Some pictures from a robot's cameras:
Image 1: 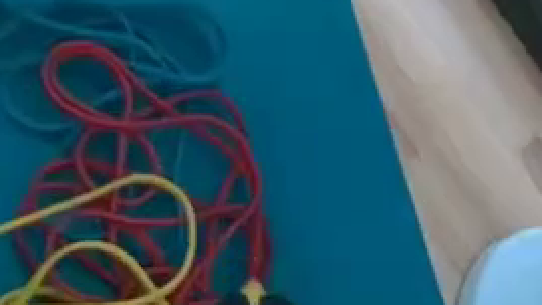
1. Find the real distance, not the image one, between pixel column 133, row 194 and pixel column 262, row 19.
2.8in
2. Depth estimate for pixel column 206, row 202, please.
8.4in
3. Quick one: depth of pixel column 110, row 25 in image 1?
8.7in
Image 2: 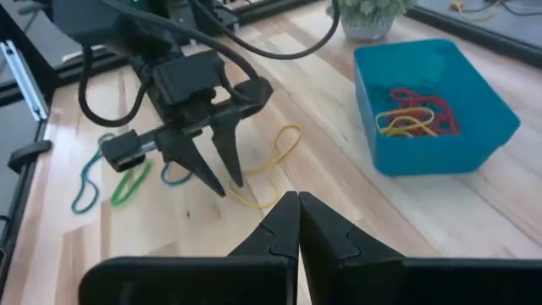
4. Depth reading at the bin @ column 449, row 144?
10.1in
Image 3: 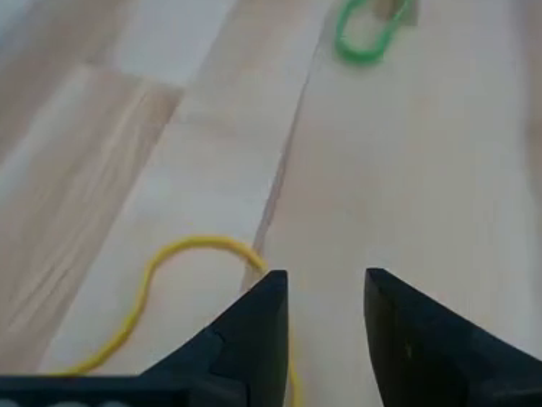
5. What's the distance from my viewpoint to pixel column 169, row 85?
7.3in
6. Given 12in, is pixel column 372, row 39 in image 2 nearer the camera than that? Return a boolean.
false
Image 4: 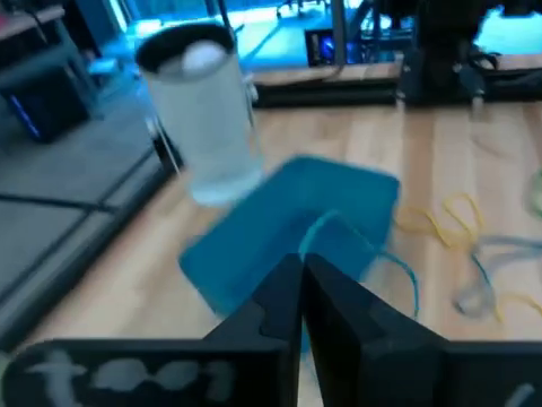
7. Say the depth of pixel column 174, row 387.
1.4in
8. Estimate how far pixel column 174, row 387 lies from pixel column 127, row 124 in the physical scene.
132.1in
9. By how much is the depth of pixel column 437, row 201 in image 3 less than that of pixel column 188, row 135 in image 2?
4.4in
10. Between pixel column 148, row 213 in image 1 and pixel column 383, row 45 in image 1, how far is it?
5.5in
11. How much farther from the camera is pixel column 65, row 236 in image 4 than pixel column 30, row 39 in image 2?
58.3in
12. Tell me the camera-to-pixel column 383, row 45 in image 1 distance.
11.5in
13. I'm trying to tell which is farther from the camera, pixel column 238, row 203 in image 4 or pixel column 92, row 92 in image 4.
pixel column 92, row 92 in image 4
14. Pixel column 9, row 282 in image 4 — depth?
70.7in
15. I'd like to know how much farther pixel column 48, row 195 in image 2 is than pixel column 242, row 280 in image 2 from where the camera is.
13.0in
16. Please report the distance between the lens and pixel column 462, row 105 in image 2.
13.2in
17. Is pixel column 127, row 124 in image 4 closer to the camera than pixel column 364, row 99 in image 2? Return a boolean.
false
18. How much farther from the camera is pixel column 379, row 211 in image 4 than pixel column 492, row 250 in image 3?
7.0in
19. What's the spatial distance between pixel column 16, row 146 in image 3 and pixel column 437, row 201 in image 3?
5.8in
